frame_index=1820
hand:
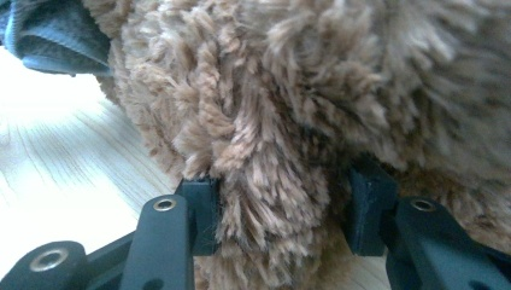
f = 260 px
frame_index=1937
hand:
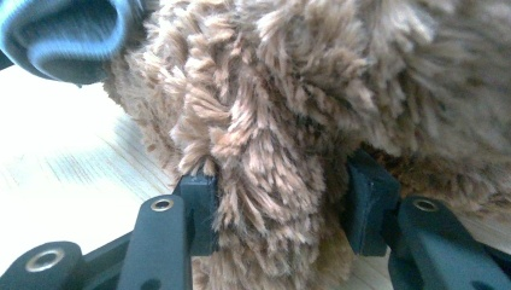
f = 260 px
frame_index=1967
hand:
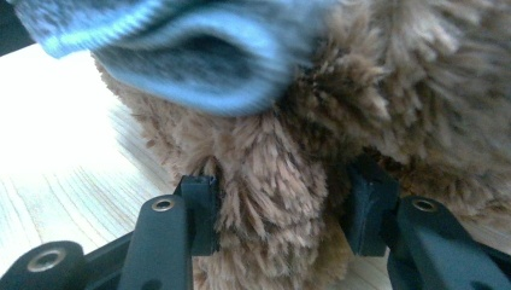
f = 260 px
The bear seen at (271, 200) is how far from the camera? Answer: approximately 71 millimetres
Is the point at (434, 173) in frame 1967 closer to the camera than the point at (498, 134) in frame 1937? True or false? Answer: false
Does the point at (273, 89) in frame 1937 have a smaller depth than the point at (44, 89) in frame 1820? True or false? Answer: true
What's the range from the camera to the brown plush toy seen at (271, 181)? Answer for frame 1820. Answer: approximately 73 millimetres
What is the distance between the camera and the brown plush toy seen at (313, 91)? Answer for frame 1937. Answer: approximately 68 millimetres
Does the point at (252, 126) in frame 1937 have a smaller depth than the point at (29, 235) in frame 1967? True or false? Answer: true
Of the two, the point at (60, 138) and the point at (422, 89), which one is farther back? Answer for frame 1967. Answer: the point at (60, 138)
